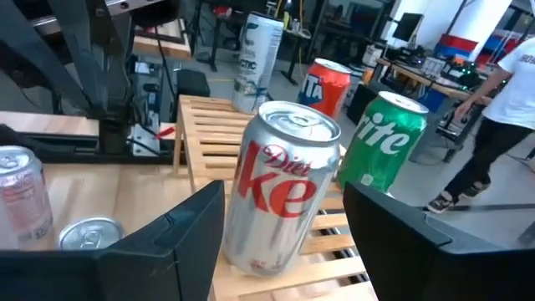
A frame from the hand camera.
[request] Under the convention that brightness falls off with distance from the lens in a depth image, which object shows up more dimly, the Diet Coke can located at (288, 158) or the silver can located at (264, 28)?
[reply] the silver can
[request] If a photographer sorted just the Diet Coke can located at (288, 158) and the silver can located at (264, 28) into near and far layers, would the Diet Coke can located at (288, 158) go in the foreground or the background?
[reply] the foreground
